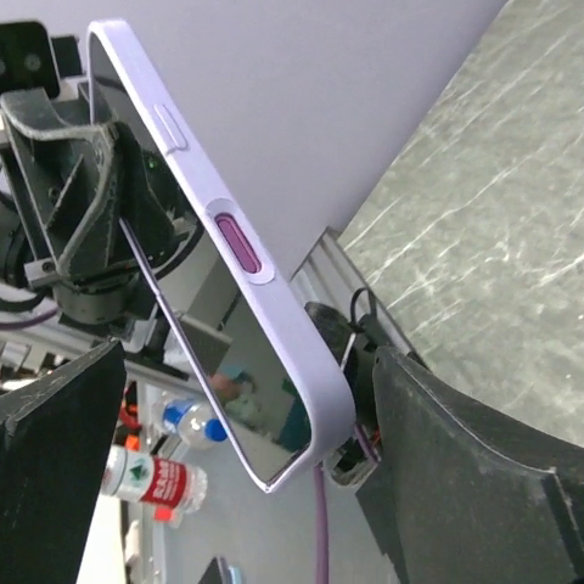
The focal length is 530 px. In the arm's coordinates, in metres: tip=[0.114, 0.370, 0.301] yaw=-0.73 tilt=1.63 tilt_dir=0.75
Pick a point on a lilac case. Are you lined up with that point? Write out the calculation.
Lilac case: at (313, 370)
Spot straight below the gripper: (247, 355)
Gap right in the picture ~ 0.032 m
Gap up in the picture ~ -0.027 m
Picture right, in the arm's axes = (cos(yaw), sin(yaw)) = (cos(-0.73), sin(-0.73)) = (0.745, -0.667)
Picture up, in the arm's axes = (-sin(yaw), cos(yaw)) = (0.667, 0.745)
Move = gap right * picture right + gap up * picture up = 0.032 * (0.745, -0.667) + (-0.027) * (0.667, 0.745) = (0.006, -0.041) m
Target = tip + move = (0.114, 0.370) + (0.006, -0.041) = (0.120, 0.329) m
Distance to move = sqrt(0.006**2 + (-0.041)**2) = 0.041 m
Lined up (within 0.02 m)? 0.041 >= 0.02, so no
